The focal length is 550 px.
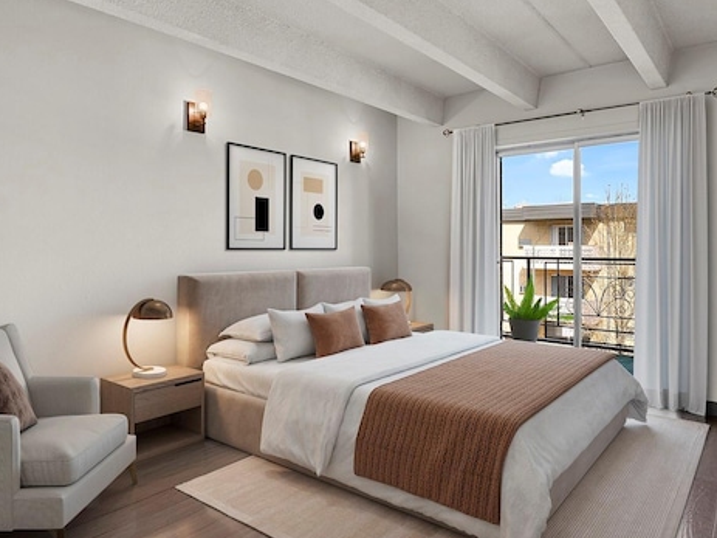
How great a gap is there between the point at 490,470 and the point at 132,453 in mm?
1864

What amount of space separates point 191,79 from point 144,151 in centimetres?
67

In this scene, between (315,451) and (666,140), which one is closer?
(315,451)

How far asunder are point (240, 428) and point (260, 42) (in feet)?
8.24

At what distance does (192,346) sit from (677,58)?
4304mm

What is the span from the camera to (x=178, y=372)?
368 cm

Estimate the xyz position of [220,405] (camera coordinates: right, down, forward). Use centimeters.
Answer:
(-90, 89, 369)

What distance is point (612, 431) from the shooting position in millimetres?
3548

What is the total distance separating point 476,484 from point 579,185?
338 cm

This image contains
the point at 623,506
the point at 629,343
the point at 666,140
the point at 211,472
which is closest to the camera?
the point at 623,506

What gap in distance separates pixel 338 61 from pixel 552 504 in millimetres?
3363

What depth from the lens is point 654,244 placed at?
14.2 feet

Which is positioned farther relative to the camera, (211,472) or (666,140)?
(666,140)

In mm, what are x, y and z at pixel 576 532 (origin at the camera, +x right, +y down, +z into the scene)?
(1013, 1217, 2582)

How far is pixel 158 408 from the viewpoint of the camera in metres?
3.44

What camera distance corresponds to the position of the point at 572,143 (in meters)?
4.94

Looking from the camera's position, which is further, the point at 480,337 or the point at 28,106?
the point at 480,337

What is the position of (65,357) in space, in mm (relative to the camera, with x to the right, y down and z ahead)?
(-1768, 530, 3423)

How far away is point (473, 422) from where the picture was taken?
2.54m

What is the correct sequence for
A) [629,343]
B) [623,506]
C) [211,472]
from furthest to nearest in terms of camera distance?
1. [629,343]
2. [211,472]
3. [623,506]

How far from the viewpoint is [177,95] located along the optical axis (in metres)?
3.93

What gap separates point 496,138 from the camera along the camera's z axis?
5.27m

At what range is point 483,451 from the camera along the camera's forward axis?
8.02 ft
